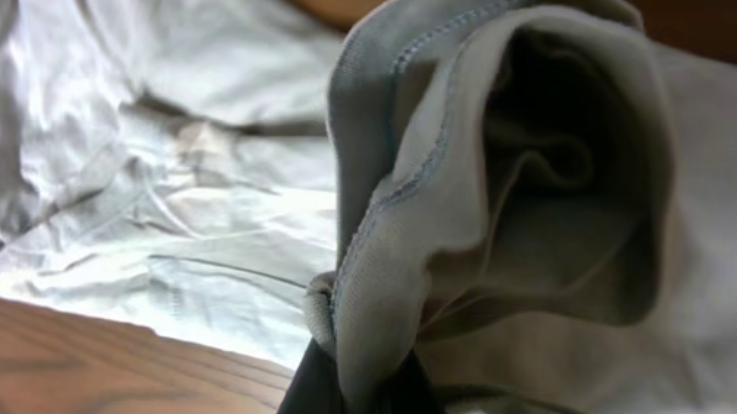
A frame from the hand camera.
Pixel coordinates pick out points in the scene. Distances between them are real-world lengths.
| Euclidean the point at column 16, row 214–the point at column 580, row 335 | 0.318 m |
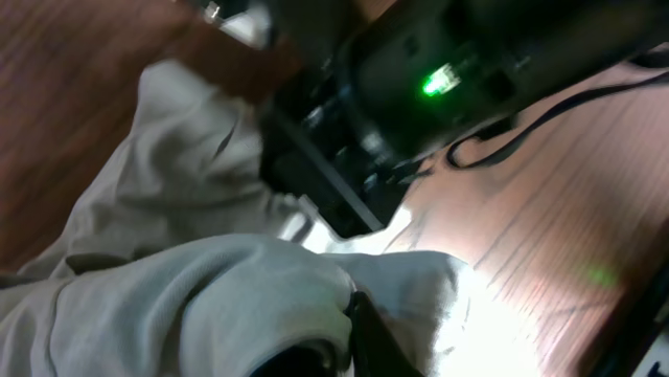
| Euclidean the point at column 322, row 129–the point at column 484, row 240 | 0.190 m |
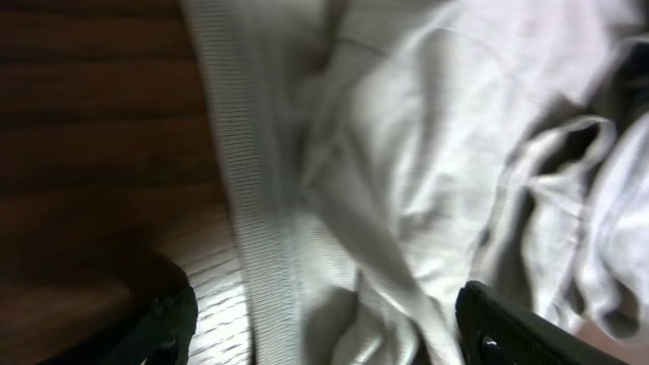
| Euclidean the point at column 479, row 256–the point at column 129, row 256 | 0.127 m |
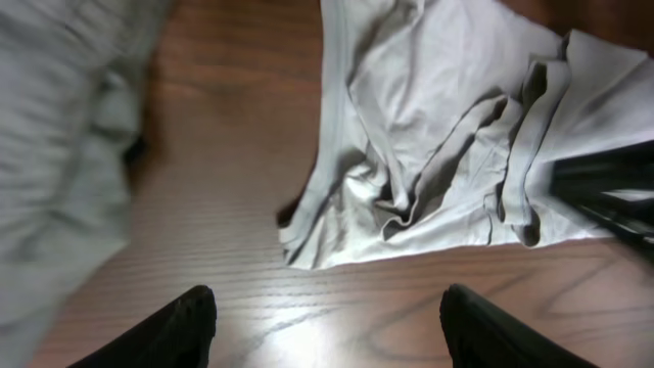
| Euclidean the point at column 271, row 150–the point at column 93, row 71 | 0.130 m |
